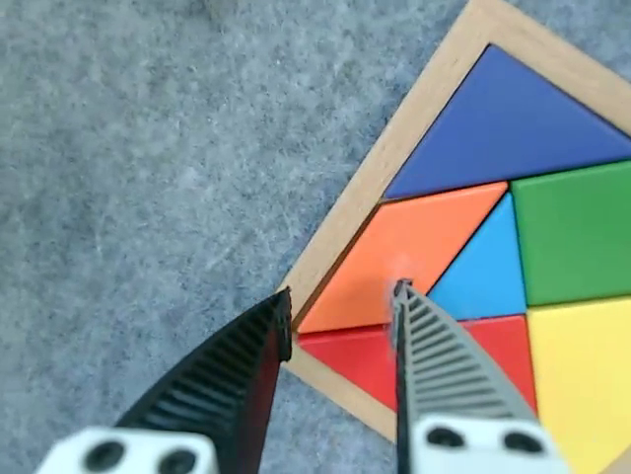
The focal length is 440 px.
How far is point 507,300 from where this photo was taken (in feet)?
0.412

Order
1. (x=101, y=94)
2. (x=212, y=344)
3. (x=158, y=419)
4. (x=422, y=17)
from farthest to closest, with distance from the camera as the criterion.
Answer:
1. (x=101, y=94)
2. (x=422, y=17)
3. (x=212, y=344)
4. (x=158, y=419)

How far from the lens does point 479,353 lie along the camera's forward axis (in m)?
0.097

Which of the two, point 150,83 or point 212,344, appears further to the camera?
point 150,83

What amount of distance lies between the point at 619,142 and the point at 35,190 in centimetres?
18.1

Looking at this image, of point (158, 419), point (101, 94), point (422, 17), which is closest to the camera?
point (158, 419)

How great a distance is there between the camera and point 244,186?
0.143 metres

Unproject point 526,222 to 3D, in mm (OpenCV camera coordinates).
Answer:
(57, -4, 120)

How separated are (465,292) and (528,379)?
31 mm

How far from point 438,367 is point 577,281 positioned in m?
0.055

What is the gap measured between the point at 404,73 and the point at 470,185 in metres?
0.037

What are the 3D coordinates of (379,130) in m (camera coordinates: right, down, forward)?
(0.019, -0.031, 0.131)

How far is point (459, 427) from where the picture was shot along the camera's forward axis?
7.7 centimetres

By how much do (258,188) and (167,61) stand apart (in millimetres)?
48

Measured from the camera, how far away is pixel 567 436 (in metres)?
0.131

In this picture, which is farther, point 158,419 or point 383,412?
point 383,412

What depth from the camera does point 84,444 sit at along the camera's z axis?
0.073 meters

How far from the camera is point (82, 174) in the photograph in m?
0.152

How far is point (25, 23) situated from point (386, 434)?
0.177 metres

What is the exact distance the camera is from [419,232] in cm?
12.7

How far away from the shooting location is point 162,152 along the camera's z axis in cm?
14.5

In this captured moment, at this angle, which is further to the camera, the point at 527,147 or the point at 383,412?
the point at 383,412

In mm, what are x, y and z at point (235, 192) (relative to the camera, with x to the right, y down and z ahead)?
(-26, -14, 144)
